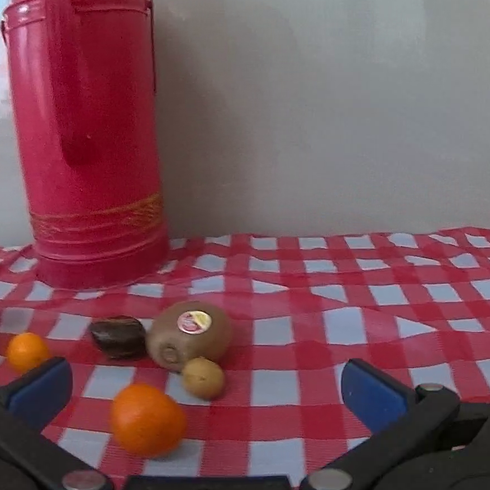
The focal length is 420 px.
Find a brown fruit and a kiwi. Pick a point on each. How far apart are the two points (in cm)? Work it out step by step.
Brown fruit: pixel (201, 374), depth ≈ 24.1 cm
Kiwi: pixel (191, 329), depth ≈ 26.0 cm
Gap across the image ≈ 2.5 cm
Depth gap = 26.0 − 24.1 = 1.9 cm
Total distance = √(gap across the image² + depth gap²) = √(2.5² + 1.9²) = 3.1 cm
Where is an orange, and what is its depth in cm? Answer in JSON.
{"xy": [148, 422], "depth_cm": 19.6}
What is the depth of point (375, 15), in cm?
39.6
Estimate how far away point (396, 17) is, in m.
0.393
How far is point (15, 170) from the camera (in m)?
0.516
